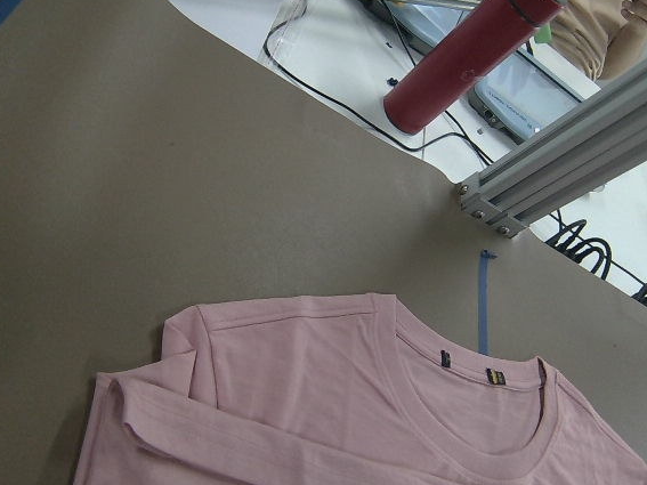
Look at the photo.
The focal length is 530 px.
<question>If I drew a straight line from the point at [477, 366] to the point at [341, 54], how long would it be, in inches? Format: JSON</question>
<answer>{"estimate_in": 17.4}</answer>
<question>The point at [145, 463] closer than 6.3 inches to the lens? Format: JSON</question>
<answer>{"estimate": false}</answer>
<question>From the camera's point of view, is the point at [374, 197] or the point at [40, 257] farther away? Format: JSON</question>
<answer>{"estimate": "point at [374, 197]"}</answer>
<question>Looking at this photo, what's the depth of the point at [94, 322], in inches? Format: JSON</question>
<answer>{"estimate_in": 10.6}</answer>
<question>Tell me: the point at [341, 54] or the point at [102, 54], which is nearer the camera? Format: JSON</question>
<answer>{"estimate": "point at [102, 54]"}</answer>
